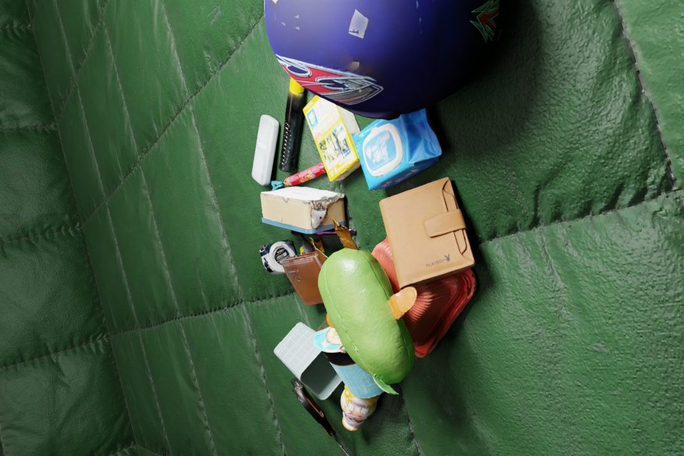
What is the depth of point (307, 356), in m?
1.036
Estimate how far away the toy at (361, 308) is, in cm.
80.1
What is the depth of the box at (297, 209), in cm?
103.7
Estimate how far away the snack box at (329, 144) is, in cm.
95.5
